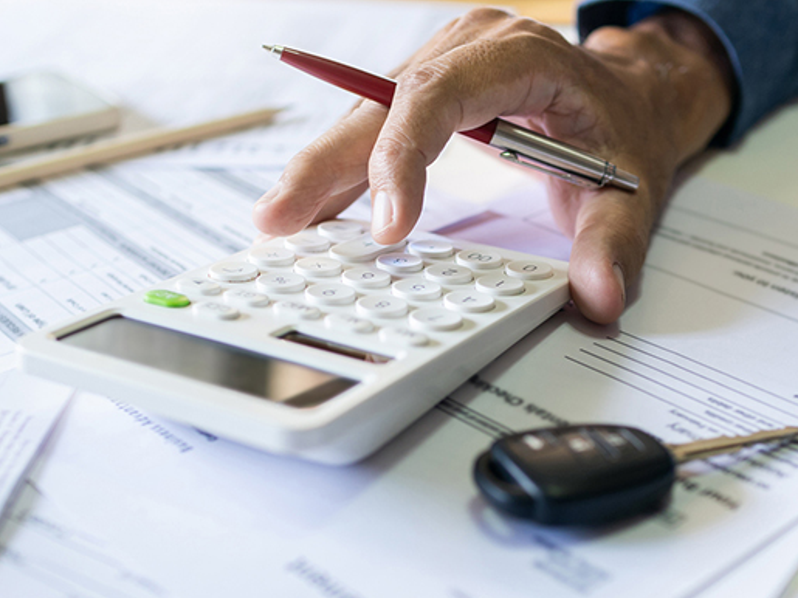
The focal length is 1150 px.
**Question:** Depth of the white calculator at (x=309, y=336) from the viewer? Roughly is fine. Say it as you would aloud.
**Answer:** three hundred forty-eight millimetres

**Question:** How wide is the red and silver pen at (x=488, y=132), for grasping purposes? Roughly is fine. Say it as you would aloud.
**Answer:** ten millimetres

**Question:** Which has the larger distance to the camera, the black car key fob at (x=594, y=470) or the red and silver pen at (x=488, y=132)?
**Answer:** the red and silver pen

